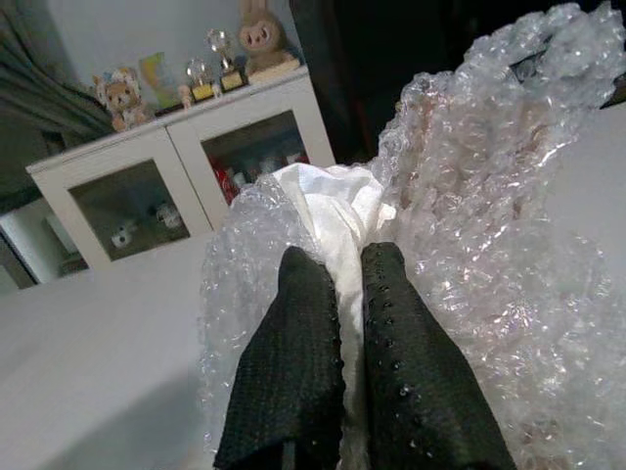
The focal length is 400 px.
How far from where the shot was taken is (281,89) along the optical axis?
3.024ft

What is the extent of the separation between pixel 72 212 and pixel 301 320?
113.4 cm

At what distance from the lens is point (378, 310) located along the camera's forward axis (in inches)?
2.76

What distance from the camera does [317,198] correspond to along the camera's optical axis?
0.363ft

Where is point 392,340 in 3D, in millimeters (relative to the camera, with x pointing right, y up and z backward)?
(13, -18, -64)

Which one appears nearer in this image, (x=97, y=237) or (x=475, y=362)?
(x=475, y=362)

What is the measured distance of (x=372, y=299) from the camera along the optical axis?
0.073 metres

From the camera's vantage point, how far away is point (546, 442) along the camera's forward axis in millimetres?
86

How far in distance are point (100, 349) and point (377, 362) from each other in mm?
419

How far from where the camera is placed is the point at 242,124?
958 mm

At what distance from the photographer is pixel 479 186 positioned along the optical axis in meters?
0.115

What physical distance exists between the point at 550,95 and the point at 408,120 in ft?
0.124

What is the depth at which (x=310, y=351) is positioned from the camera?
61 mm

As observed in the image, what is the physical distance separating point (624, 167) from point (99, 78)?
4.029 feet

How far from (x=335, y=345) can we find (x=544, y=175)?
90 mm

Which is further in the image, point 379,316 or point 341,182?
point 341,182

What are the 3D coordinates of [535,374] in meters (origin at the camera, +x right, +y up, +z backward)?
(0.052, -0.034, -0.092)

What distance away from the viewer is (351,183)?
11.4 cm

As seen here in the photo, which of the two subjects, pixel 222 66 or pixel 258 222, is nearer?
pixel 258 222

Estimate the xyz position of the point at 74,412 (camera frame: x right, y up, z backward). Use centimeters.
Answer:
(-19.1, -14.7, -31.8)

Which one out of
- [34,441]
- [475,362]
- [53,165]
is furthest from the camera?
[53,165]

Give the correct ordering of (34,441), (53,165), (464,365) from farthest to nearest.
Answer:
(53,165) > (34,441) > (464,365)

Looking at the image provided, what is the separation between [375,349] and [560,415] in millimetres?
56
